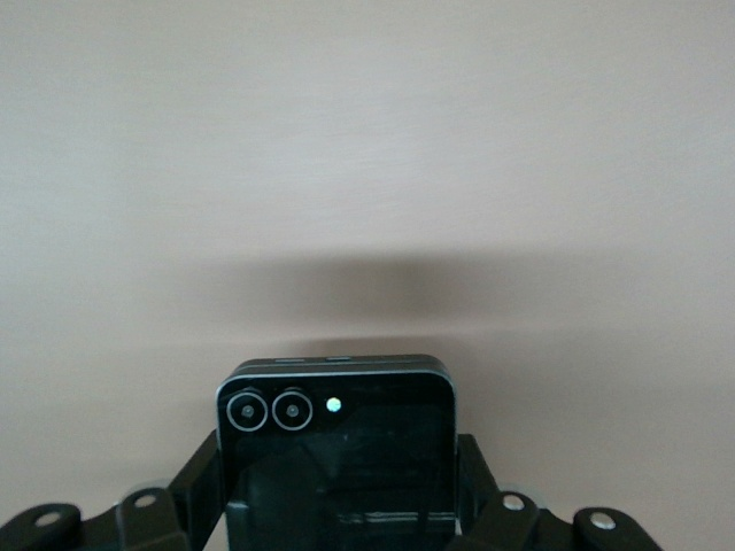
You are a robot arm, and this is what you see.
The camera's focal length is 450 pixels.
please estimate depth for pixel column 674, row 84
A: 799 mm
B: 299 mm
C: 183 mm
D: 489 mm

C: 183 mm

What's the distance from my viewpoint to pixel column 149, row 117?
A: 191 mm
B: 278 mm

A: 191 mm

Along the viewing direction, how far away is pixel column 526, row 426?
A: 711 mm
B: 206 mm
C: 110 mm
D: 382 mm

B: 206 mm

